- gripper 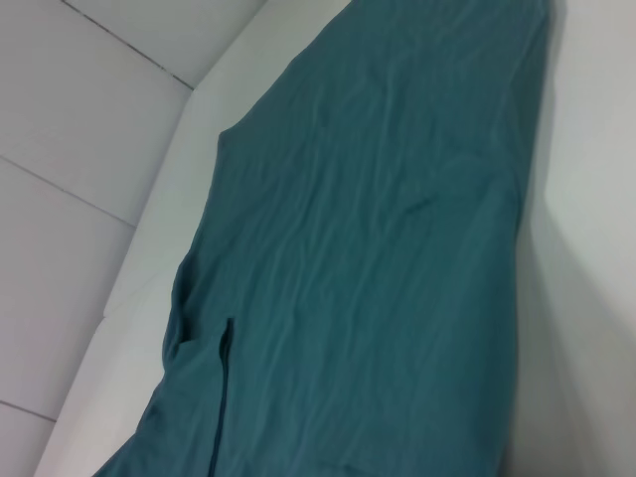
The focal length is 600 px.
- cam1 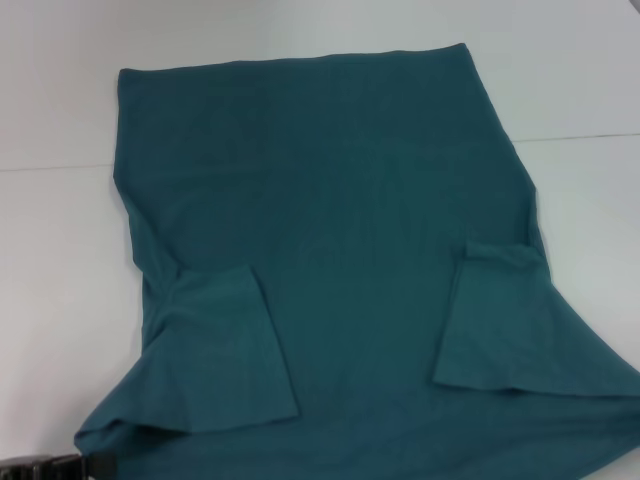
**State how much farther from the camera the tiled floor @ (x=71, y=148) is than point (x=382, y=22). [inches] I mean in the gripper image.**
21.0 in farther.

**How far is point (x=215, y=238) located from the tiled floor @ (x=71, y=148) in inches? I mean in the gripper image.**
That's roughly 23.1 in.

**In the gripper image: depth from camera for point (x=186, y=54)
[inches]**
Point (x=186, y=54) sits about 51.2 in away.

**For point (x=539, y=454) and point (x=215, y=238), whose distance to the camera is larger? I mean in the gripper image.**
The farther one is point (x=215, y=238).

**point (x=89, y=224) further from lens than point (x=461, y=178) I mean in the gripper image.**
Yes.

